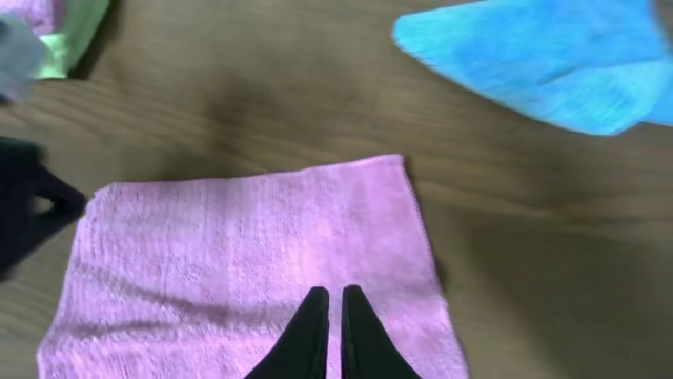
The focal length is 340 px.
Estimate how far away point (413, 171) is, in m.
0.307
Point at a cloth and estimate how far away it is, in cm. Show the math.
Position in the image: (202, 257)
Opposite edges: (68, 266), (433, 266)
Apparent size = 433 - 68 = 365 px
Actual size ≈ 31.0 cm
Depth = focal length * actual size / apparent size = 340 * 31.0 / 365 = 28.9 cm
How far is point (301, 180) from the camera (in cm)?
30.9
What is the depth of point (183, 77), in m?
0.361
